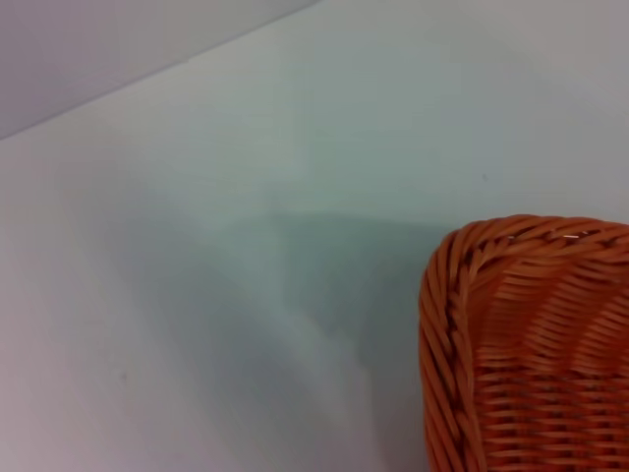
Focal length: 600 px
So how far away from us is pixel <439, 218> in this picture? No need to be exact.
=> 33 centimetres
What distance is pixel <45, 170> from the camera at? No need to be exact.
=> 31 centimetres
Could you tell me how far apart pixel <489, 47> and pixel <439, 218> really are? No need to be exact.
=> 14 centimetres
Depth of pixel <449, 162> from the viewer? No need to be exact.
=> 35 centimetres
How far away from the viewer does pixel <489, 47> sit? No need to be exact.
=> 40 centimetres
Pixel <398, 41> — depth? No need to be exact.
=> 39 centimetres
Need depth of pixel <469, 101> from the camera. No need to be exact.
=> 38 centimetres
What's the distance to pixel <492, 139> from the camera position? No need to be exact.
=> 37 centimetres
